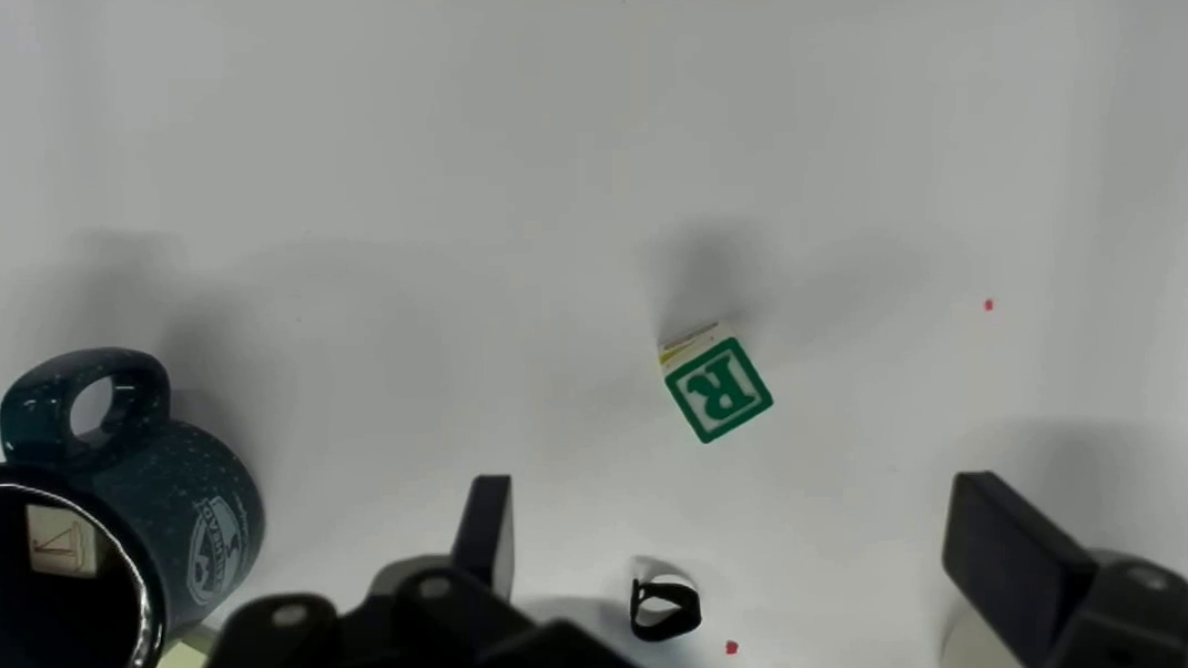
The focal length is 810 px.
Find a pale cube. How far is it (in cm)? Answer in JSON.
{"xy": [61, 542], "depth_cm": 34.6}
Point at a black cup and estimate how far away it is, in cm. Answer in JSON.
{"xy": [195, 489], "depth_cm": 33.8}
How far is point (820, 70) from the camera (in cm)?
32.0
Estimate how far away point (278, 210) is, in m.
0.351
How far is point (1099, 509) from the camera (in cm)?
35.3
